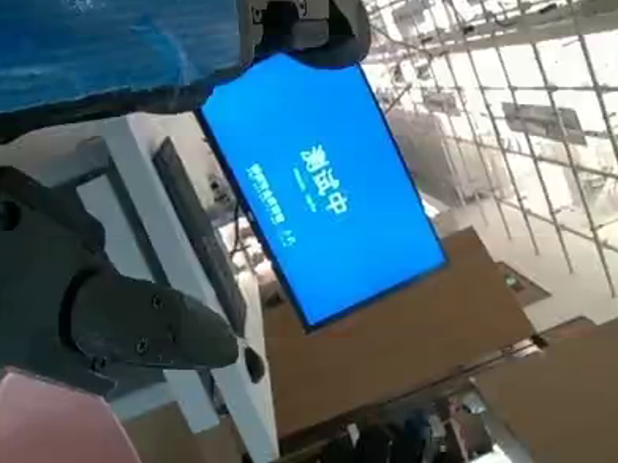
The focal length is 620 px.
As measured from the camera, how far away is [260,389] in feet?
3.956

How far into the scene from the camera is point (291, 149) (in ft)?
3.959

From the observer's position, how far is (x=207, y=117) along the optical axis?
1178 mm

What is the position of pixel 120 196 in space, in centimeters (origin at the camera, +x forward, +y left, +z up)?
(104.3, 32.4, 6.0)

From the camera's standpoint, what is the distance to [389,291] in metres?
1.280

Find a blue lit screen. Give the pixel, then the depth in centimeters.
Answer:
(324, 195), 123.0 centimeters

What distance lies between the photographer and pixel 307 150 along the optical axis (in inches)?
47.67

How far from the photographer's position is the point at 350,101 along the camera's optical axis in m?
1.205

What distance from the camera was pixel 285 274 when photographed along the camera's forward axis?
4.100ft

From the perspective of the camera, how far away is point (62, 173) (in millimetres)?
1063

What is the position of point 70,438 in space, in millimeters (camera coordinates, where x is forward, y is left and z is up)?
(307, 120, -104)
